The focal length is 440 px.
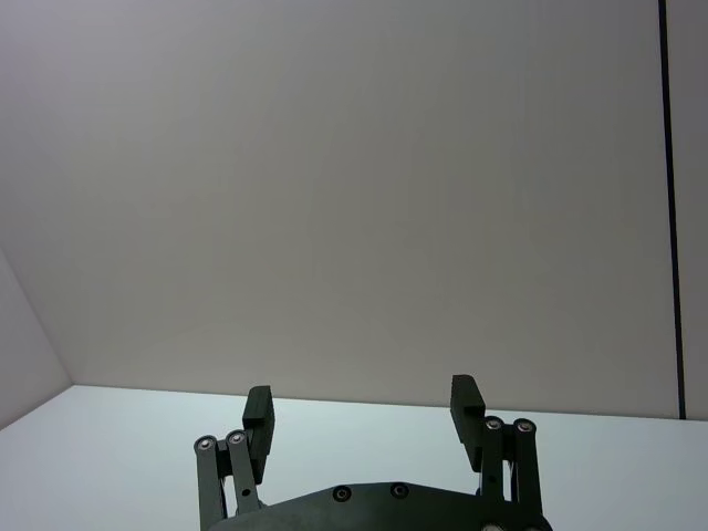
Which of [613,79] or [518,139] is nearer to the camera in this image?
[613,79]

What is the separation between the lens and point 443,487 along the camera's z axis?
0.398m

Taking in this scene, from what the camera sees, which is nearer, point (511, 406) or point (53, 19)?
point (511, 406)

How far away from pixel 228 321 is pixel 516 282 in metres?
0.382

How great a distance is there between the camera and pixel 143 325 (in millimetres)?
684

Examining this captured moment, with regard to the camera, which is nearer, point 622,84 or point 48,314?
point 622,84

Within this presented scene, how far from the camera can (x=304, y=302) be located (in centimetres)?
53.3

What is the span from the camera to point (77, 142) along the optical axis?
1.878 feet

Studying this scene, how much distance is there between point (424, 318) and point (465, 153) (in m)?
0.179

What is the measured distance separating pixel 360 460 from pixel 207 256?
314 millimetres

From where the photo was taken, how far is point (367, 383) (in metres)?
0.540

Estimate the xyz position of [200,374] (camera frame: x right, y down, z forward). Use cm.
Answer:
(-23.4, 16.9, 67.5)

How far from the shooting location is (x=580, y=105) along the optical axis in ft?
1.101

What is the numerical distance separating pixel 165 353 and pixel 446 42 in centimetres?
59.7

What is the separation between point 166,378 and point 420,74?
61.4cm

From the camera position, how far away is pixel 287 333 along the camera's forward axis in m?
0.565

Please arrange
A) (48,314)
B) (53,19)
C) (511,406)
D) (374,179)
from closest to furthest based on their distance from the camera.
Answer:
(374,179) < (511,406) < (53,19) < (48,314)

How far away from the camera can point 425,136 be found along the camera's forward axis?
395mm

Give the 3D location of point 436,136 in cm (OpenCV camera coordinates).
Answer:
(7.6, -11.6, 39.1)

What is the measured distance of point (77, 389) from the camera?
2.507 feet

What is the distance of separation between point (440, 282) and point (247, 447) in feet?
1.097

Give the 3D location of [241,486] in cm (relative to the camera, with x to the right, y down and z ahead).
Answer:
(-3.2, 6.4, 12.5)

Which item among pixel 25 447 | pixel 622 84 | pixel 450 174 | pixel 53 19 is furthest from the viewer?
pixel 25 447
